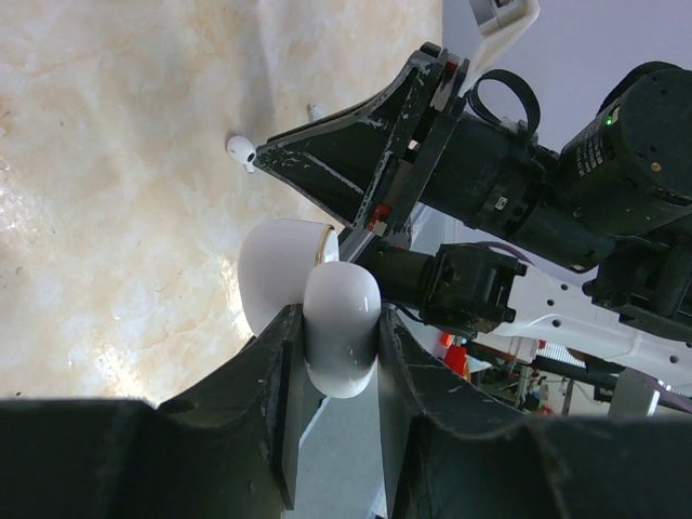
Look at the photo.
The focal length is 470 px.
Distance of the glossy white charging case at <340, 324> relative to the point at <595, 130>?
15.2 centimeters
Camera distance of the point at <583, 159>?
20.9 centimeters
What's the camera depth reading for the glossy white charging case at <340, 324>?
12.7 centimeters
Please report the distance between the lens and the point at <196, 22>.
24.6 centimeters
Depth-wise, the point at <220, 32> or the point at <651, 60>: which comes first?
the point at <220, 32>
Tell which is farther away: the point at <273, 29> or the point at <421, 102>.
the point at <273, 29>
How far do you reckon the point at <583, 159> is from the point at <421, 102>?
8.0 centimeters
